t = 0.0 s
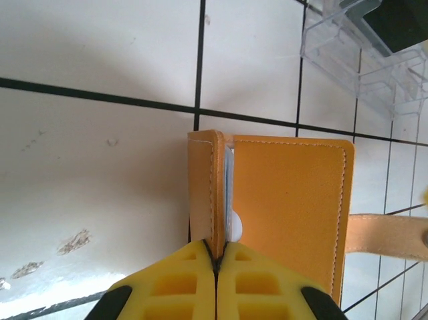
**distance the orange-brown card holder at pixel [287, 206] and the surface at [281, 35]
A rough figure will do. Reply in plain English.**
Measured point to point, the orange-brown card holder at pixel [287, 206] and the surface at [281, 35] are 14 centimetres apart.

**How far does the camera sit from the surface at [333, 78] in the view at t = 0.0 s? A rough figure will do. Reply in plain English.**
The distance between the lens and the surface at [333, 78] in the view at t = 0.0 s is 25 centimetres.

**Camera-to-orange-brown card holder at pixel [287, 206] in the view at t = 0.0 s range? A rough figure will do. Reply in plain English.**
The orange-brown card holder at pixel [287, 206] in the view at t = 0.0 s appears at a camera distance of 12 centimetres.

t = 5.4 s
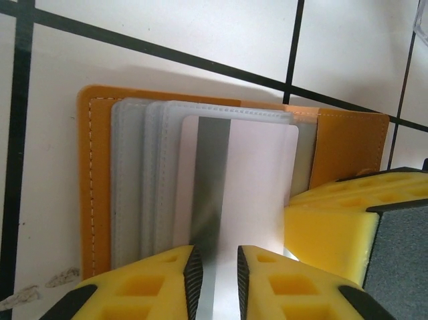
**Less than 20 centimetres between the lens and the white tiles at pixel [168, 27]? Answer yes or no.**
Yes

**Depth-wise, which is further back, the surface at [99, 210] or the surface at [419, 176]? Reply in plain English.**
Of the surface at [99, 210] and the surface at [419, 176], the one sitting further away is the surface at [419, 176].

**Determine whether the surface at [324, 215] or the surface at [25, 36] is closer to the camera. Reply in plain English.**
Depth-wise, of the surface at [324, 215] and the surface at [25, 36], the nearer is the surface at [25, 36].

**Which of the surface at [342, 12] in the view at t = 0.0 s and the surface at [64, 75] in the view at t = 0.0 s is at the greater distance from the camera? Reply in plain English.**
From the camera's viewpoint, the farther of the surface at [342, 12] in the view at t = 0.0 s and the surface at [64, 75] in the view at t = 0.0 s is the surface at [342, 12] in the view at t = 0.0 s.

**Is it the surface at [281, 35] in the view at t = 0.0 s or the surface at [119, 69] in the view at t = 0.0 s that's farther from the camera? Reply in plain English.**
Between the surface at [281, 35] in the view at t = 0.0 s and the surface at [119, 69] in the view at t = 0.0 s, the one lying at greater depth is the surface at [281, 35] in the view at t = 0.0 s.

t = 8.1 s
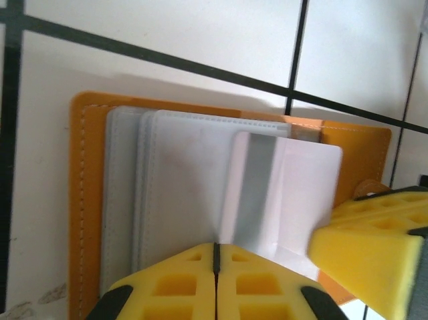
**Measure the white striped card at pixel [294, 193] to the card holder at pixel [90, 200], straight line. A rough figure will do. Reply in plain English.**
The real-world distance between the white striped card at pixel [294, 193] and the card holder at pixel [90, 200] is approximately 8 centimetres.

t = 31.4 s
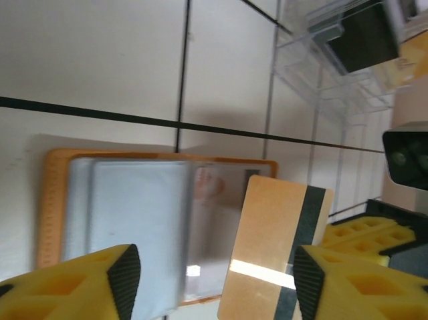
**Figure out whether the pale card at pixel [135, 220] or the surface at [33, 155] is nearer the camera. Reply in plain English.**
Of the surface at [33, 155] and the pale card at pixel [135, 220], the lower depth value goes to the surface at [33, 155].

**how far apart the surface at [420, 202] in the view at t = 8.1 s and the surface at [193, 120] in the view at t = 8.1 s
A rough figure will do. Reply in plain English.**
The surface at [420, 202] in the view at t = 8.1 s and the surface at [193, 120] in the view at t = 8.1 s sit about 11 centimetres from each other.

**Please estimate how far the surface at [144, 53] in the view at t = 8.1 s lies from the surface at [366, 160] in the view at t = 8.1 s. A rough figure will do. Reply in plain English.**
The surface at [144, 53] in the view at t = 8.1 s and the surface at [366, 160] in the view at t = 8.1 s sit about 13 centimetres from each other.

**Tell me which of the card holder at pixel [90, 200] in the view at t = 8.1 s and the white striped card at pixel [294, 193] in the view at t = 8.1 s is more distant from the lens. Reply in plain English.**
Measured from the camera, the farther of the card holder at pixel [90, 200] in the view at t = 8.1 s and the white striped card at pixel [294, 193] in the view at t = 8.1 s is the white striped card.

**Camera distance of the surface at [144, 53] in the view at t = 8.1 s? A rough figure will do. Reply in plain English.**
The camera is separated from the surface at [144, 53] in the view at t = 8.1 s by 9 centimetres.

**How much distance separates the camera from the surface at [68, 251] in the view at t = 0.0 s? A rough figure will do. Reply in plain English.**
The depth at the surface at [68, 251] in the view at t = 0.0 s is 12 centimetres.

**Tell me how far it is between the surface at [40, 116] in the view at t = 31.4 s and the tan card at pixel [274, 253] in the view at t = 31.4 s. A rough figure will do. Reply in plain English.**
The tan card at pixel [274, 253] in the view at t = 31.4 s lies at a distance from the surface at [40, 116] in the view at t = 31.4 s of about 14 centimetres.

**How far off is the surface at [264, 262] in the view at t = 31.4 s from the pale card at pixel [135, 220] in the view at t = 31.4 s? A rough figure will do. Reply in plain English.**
The pale card at pixel [135, 220] in the view at t = 31.4 s and the surface at [264, 262] in the view at t = 31.4 s are 8 centimetres apart.

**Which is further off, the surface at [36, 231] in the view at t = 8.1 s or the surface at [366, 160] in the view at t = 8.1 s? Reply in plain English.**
For the surface at [36, 231] in the view at t = 8.1 s versus the surface at [366, 160] in the view at t = 8.1 s, the deeper object is the surface at [366, 160] in the view at t = 8.1 s.

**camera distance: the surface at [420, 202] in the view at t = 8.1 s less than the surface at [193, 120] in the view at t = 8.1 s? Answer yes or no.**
No

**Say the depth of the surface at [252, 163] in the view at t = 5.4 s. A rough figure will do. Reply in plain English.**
The distance from the camera to the surface at [252, 163] in the view at t = 5.4 s is 10 centimetres.

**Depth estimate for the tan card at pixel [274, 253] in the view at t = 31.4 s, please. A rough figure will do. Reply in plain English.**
As far as I can tell, the tan card at pixel [274, 253] in the view at t = 31.4 s is 15 centimetres from the camera.

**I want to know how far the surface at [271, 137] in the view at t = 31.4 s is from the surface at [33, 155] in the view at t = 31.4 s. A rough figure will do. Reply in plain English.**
The straight-line distance between the surface at [271, 137] in the view at t = 31.4 s and the surface at [33, 155] in the view at t = 31.4 s is 19 centimetres.

